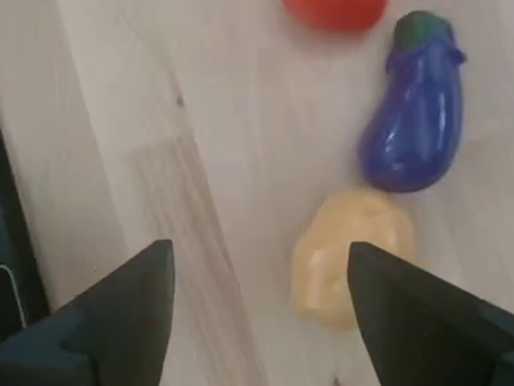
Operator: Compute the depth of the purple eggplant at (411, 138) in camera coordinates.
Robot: 16.0cm
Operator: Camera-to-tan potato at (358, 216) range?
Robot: 16.6cm
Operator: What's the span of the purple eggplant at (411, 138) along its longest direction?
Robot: 6.7cm
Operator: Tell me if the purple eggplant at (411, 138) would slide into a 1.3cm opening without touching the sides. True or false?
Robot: False
